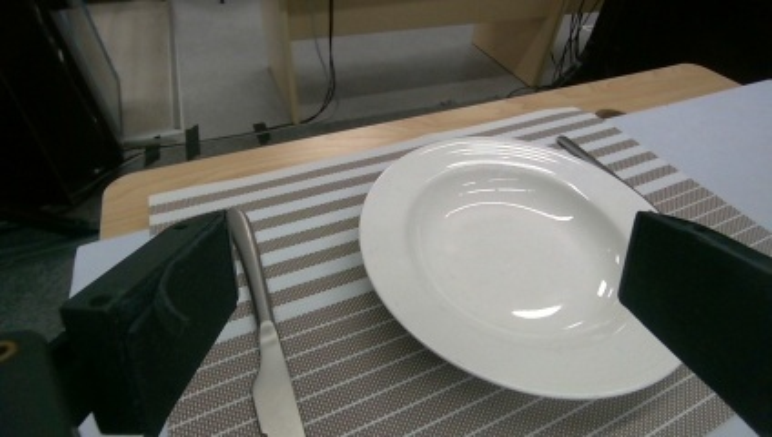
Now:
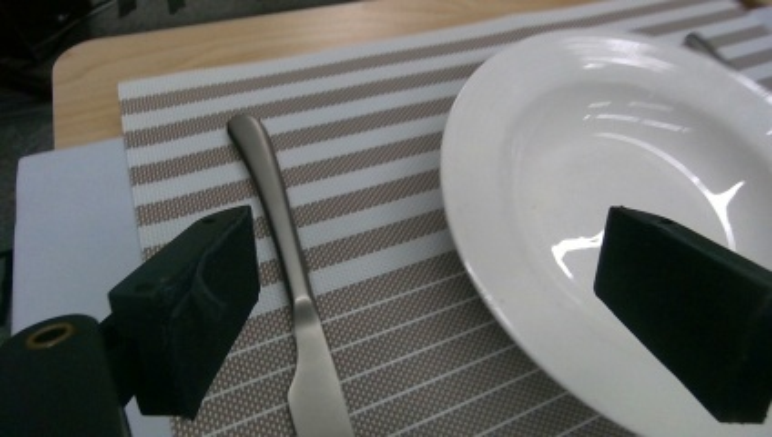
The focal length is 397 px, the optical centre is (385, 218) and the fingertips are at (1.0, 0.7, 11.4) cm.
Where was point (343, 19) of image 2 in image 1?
[310, 146]
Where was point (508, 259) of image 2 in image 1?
[407, 281]
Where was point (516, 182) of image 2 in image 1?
[420, 237]
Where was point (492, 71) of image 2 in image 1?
[400, 166]
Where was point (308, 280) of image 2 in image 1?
[272, 312]
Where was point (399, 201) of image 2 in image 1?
[341, 257]
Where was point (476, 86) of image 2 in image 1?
[388, 175]
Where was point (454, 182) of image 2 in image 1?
[368, 234]
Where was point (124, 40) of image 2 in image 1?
[154, 171]
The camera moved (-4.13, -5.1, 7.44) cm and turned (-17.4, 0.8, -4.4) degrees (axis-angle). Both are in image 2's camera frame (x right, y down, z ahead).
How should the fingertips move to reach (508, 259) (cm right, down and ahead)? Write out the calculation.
In image 1: (407, 281)
Lens distortion: small
With the camera's turn undone = (407, 281) rotated by (17.4, -0.8, 4.4) degrees = (401, 161)
Shift in x = 401 − 508 = -107 px
Pixels from centre = 401 − 385 = 16 px
Depth = (focal length × move right − pixels from centre × move ahead) / shift = (397 × (-4.13) − 16 × 7.44) / (-107) = (-1639.61 − 119.04) / (-107) = -1758.65 / (-107) = 16.4 cm
Right of the camera = (x − centre x) × depth / focal length = (508 − 385) × 16.4 / 397 = 5.1 cm
Down from the camera = (y − centre y) × depth / focal length = (259 − 218) × 16.4 / 397 = 1.7 cm
From the fingertips = (right, down, depth) − fingertips = (5.1, 1.7, 16.4) − (1.0, 0.7, 11.4) = (4.1, 1.0, 5.0) cm
Between the fingers? no
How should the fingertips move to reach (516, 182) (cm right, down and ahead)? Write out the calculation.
In image 1: (420, 237)
Lens distortion: small
With the camera's turn undone = (420, 237) rotated by (17.4, -0.8, 4.4) degrees = (419, 117)
Shift in x = 419 − 516 = -97 px
Pixels from centre = 419 − 385 = 34 px
Depth = (focal length × move right − pixels from centre × move ahead) / shift = (397 × (-4.13) − 34 × 7.44) / (-97) = (-1639.61 − 252.96) / (-97) = -1892.57 / (-97) = 19.5 cm
Right of the camera = (x − centre x) × depth / focal length = (516 − 385) × 19.5 / 397 = 6.4 cm
Down from the camera = (y − centre y) × depth / focal length = (182 − 218) × 19.5 / 397 = -1.8 cm
From the fingertips = (right, down, depth) − fingertips = (6.4, -1.8, 19.5) − (1.0, 0.7, 11.4) = (5.4, -2.5, 8.1) cm
Between the fingers? no
